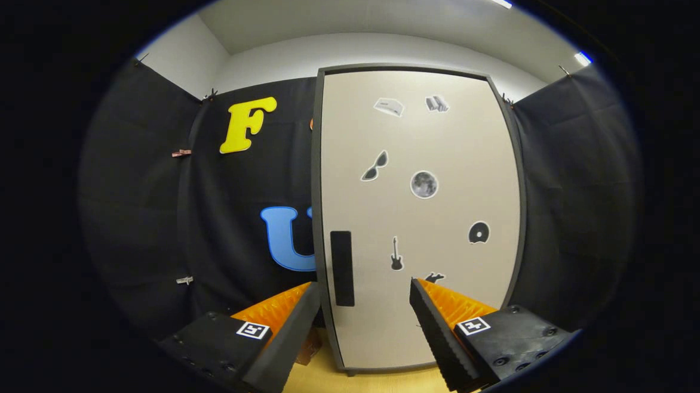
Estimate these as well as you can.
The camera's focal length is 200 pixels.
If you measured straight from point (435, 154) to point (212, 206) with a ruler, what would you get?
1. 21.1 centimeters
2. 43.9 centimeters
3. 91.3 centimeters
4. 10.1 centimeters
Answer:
3. 91.3 centimeters
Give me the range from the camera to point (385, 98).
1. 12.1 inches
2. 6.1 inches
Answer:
1. 12.1 inches
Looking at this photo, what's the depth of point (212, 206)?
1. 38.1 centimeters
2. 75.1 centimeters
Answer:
2. 75.1 centimeters
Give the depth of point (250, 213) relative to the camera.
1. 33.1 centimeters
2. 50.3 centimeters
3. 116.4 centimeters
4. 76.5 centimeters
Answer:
4. 76.5 centimeters
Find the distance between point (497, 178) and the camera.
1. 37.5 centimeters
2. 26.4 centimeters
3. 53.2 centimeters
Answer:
2. 26.4 centimeters
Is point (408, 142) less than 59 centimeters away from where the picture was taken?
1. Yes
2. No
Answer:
1. Yes
